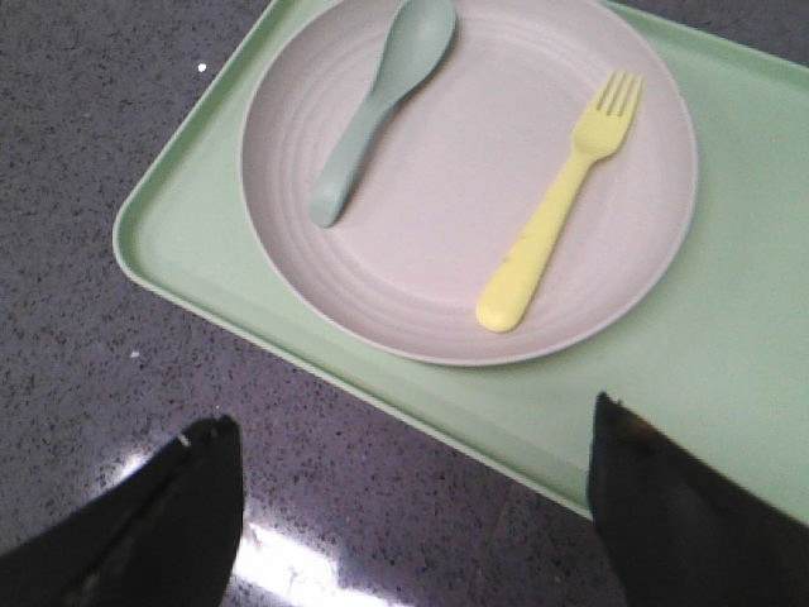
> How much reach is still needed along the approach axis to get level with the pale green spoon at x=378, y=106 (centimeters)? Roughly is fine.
27 cm
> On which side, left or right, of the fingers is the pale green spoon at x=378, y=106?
left
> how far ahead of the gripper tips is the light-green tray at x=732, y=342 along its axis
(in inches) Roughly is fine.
7 in
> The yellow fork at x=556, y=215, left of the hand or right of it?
right
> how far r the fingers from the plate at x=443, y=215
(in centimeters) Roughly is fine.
22 cm
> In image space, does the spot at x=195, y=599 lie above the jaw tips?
no
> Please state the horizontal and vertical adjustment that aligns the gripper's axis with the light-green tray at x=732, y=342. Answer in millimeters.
right: 153 mm, down: 57 mm
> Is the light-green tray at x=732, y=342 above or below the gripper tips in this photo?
above
